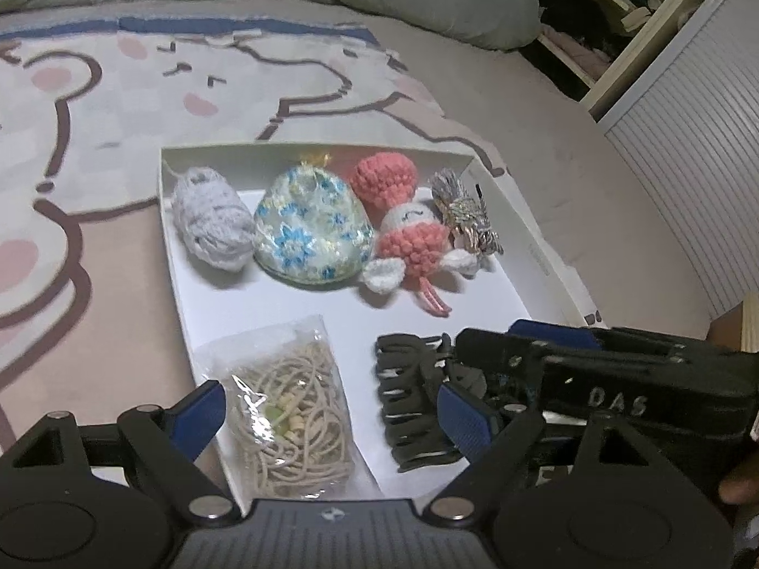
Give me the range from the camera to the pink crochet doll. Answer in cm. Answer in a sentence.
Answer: That's 29.5 centimeters.
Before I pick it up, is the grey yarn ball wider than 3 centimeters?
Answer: yes
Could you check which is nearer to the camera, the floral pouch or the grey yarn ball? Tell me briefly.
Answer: Going with the grey yarn ball.
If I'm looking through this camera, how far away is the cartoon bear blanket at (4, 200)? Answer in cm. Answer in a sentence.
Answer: The depth is 22.9 centimeters.
